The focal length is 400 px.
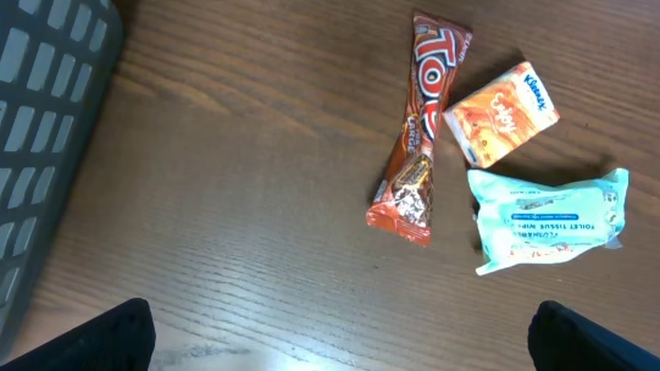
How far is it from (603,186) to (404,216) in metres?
0.15

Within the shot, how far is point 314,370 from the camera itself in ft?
1.07

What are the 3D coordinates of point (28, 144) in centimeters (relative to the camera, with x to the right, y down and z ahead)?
(-18.0, -2.4, 23.9)

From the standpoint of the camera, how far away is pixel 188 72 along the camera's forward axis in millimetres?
319

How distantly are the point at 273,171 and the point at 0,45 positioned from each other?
181 mm

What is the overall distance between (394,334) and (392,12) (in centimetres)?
26.4

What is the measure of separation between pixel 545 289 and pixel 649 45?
22.5 centimetres

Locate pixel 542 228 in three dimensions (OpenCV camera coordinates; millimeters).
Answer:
(155, 32, 284)

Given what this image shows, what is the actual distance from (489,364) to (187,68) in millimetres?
348

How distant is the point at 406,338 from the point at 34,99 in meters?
0.31

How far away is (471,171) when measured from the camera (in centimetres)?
30.3

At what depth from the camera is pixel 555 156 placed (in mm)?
325

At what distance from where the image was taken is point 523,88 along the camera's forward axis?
292 millimetres

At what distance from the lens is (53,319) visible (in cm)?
32.2

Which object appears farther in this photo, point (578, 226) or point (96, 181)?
point (96, 181)

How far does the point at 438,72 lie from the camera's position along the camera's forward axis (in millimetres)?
294

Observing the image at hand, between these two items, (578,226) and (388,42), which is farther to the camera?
(388,42)

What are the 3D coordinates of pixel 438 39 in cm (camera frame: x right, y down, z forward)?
(8.3, -11.1, 29.8)

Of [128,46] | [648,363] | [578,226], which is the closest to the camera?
[648,363]

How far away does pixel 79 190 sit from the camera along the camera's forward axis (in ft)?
1.05

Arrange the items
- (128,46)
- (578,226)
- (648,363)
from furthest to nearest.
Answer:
1. (128,46)
2. (578,226)
3. (648,363)

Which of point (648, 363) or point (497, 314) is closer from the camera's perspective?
point (648, 363)

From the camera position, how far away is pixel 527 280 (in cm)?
32.7
